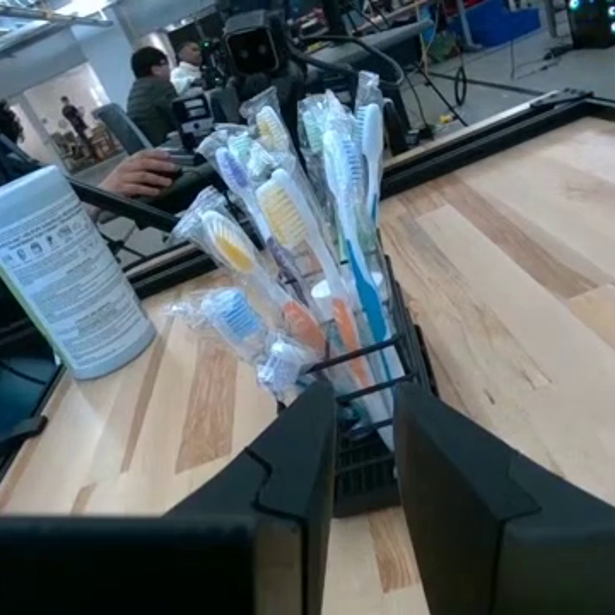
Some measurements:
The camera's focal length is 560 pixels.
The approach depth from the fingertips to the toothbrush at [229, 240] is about 131mm.
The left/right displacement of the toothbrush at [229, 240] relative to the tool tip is 45mm to the left.
